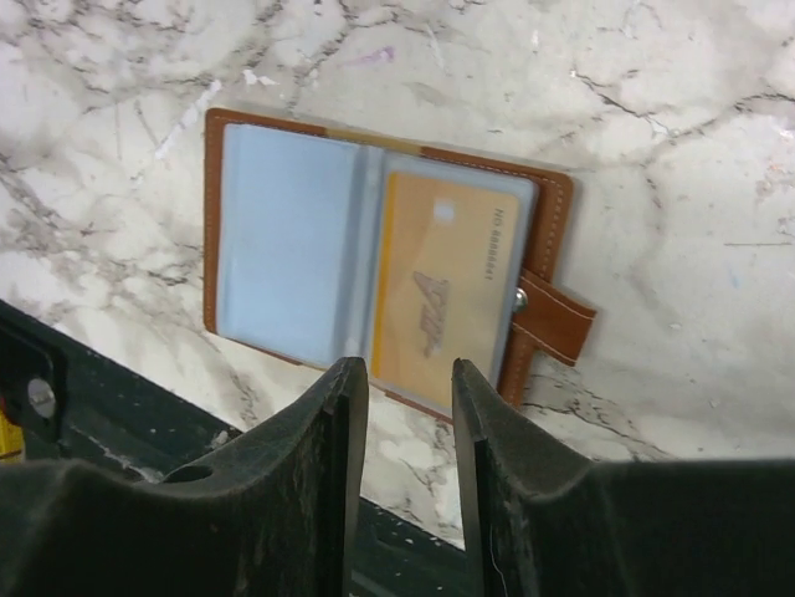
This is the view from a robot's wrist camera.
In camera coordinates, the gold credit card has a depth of 192 mm.
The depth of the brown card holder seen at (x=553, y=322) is 188 mm.
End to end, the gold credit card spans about 87 mm.
